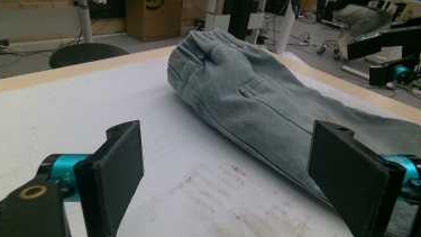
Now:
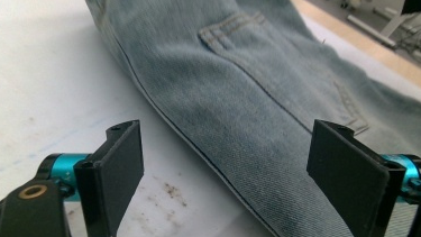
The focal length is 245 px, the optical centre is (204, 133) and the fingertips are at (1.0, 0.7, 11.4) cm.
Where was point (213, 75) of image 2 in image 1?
[251, 108]
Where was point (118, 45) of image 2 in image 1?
[197, 99]
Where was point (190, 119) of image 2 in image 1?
[242, 129]
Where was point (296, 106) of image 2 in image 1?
[296, 119]
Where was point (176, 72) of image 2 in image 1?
[232, 108]
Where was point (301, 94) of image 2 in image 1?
[298, 114]
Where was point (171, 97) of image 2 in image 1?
[230, 120]
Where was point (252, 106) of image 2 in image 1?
[272, 119]
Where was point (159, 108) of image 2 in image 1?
[224, 127]
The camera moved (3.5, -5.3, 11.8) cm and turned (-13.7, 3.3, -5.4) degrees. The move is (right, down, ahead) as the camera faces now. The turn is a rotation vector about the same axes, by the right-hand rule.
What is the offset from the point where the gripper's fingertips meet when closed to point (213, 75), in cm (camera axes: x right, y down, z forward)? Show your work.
In image 1: (251, 108)
Lens distortion: small
Corrected for the turn = (251, 108) rotated by (13.7, -3.3, 5.4) degrees = (244, 51)
Shift in x = 244 - 213 = 31 px
Pixels from centre = 244 - 204 = 40 px
Depth = (focal length × move right - pixels from centre × move ahead) / shift = (245 × 3.5 - 40 × 11.8) / 31 = (857.5 - 472) / 31 = 385.5 / 31 = 12.4 cm
Right of the camera = (x - centre x) × depth / focal length = (213 - 204) × 12.4 / 245 = 0.5 cm
Down from the camera = (y - centre y) × depth / focal length = (75 - 133) × 12.4 / 245 = -2.9 cm
From the fingertips = (right, down, depth) - fingertips = (0.5, -2.9, 12.4) - (1.0, 0.7, 11.4) = (-0.5, -3.6, 1.0) cm
Between the fingers? no
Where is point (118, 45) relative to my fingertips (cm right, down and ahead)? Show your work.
In image 1: (197, 99)
Lens distortion: small
Corrected for the turn = (197, 99) rotated by (13.7, -3.3, 5.4) degrees = (188, 35)
Shift in x = 188 - 118 = 70 px
Pixels from centre = 188 - 204 = -16 px
Depth = (focal length × move right - pixels from centre × move ahead) / shift = (245 × 3.5 - (-16) × 11.8) / 70 = (857.5 - (-188.8)) / 70 = 1046.3 / 70 = 14.9 cm
Right of the camera = (x - centre x) × depth / focal length = (118 - 204) × 14.9 / 245 = -5.2 cm
Down from the camera = (y - centre y) × depth / focal length = (45 - 133) × 14.9 / 245 = -5.4 cm
From the fingertips = (right, down, depth) - fingertips = (-5.2, -5.4, 14.9) - (1.0, 0.7, 11.4) = (-6.2, -6.1, 3.5) cm
Between the fingers? no
